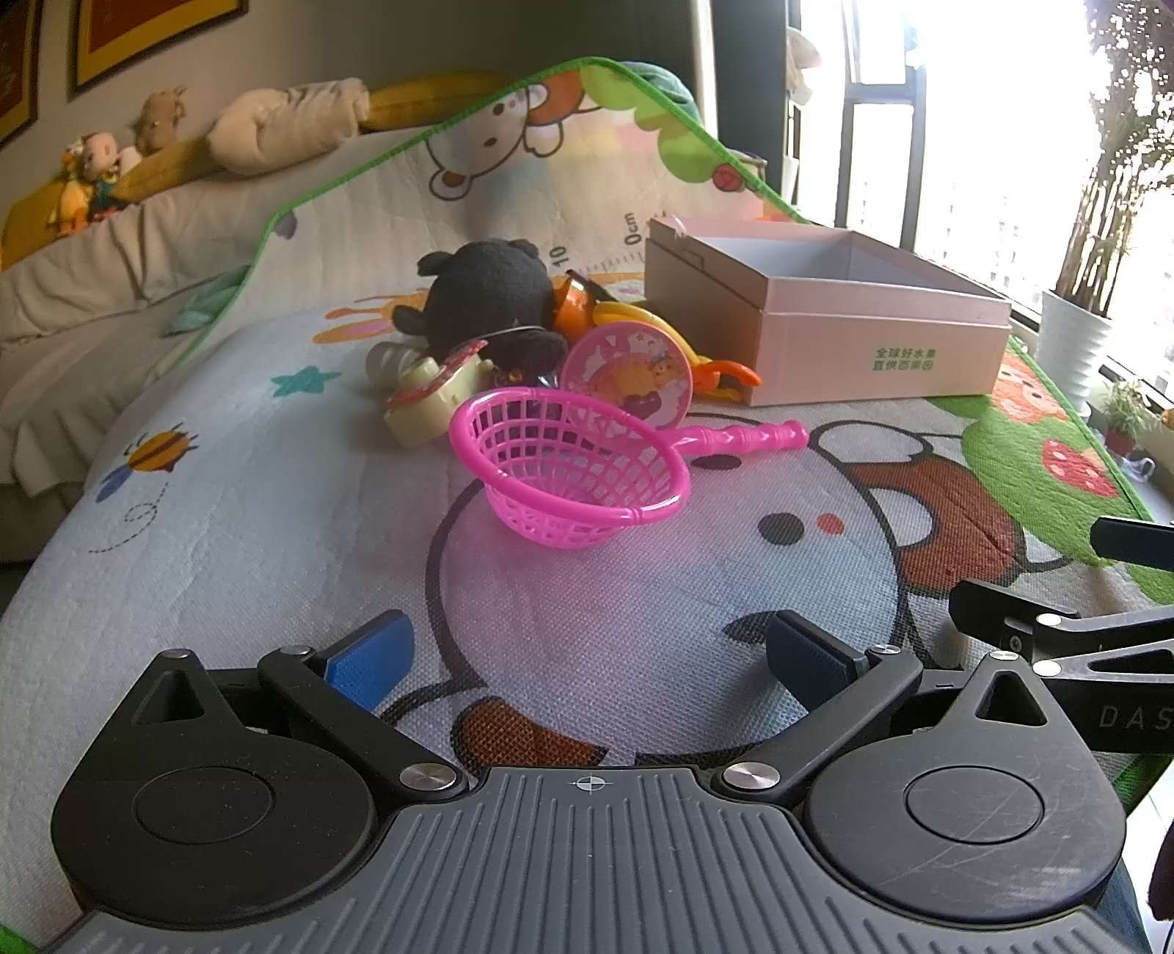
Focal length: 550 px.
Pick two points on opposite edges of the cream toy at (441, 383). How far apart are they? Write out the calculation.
Real size ≈ 6.1 cm
Edges: (393, 435), (481, 340)
Apparent size = √((481 − 393)² + (435 − 340)²) = 129 px
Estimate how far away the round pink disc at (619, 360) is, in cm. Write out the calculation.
Real size ≈ 5.4 cm
Edges: (575, 342), (692, 392)
Apparent size = √((692 − 575)² + (392 − 342)²) = 127 px
Depth = focal length × real size / apparent size = 550 × 5.4 / 127 = 23.4 cm
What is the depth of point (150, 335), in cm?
73.4
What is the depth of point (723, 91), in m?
1.00
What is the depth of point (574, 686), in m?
0.14
